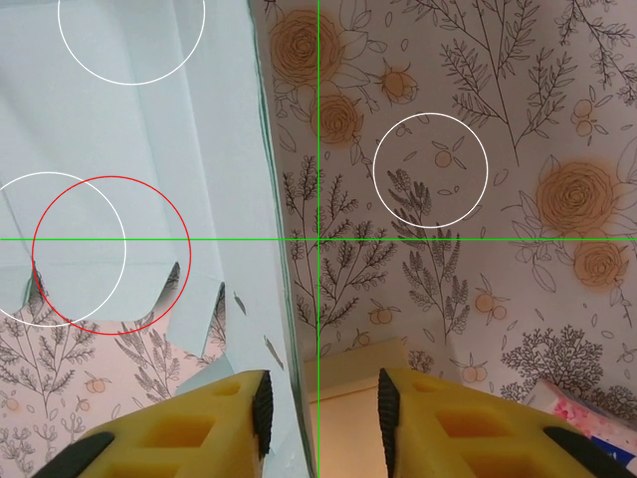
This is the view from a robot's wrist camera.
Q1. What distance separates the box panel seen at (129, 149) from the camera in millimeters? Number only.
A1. 222

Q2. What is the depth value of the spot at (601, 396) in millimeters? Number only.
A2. 239

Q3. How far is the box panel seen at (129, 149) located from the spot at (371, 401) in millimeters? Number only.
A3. 195

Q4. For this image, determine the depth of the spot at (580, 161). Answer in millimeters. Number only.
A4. 213

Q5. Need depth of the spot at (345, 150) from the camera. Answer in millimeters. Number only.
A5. 222

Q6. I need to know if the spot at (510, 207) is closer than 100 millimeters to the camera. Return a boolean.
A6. false

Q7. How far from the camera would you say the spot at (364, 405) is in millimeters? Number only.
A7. 208

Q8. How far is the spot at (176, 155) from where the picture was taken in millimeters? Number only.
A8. 225

